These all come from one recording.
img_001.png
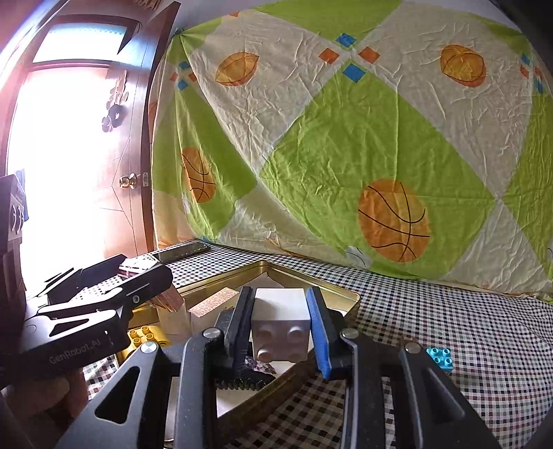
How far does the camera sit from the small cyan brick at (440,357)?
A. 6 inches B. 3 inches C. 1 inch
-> A.
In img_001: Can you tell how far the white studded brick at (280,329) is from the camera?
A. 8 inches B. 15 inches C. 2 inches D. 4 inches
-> D.
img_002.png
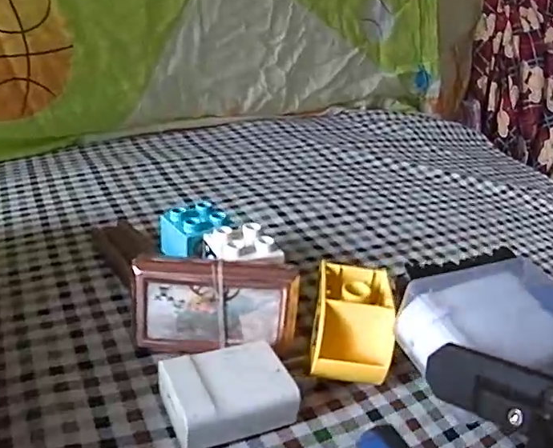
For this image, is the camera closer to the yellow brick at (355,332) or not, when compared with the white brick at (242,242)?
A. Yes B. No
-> A.
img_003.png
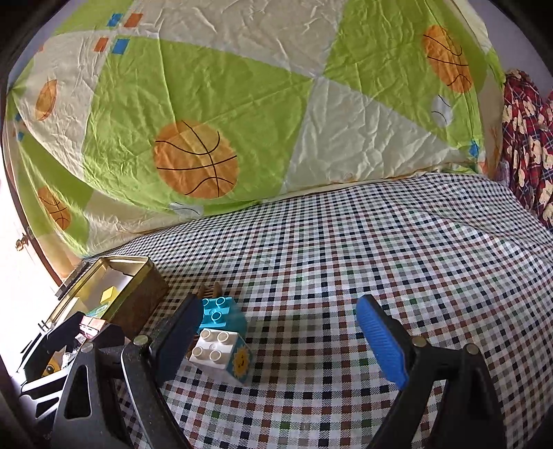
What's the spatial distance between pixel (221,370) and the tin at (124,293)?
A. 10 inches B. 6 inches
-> B.
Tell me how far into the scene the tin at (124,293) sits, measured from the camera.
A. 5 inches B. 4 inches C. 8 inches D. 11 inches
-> C.
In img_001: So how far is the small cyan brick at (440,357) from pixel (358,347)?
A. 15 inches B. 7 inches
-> B.
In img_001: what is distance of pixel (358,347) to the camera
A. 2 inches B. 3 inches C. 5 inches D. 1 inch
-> B.
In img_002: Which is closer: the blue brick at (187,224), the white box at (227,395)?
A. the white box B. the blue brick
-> A.
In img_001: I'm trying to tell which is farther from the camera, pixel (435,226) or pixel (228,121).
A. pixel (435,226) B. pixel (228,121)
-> B.
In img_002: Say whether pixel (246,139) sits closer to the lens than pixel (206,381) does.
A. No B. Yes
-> A.
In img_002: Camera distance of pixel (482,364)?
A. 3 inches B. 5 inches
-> B.
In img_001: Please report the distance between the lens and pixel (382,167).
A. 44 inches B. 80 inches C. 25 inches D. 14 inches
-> D.
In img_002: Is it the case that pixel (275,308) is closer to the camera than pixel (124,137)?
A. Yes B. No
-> A.
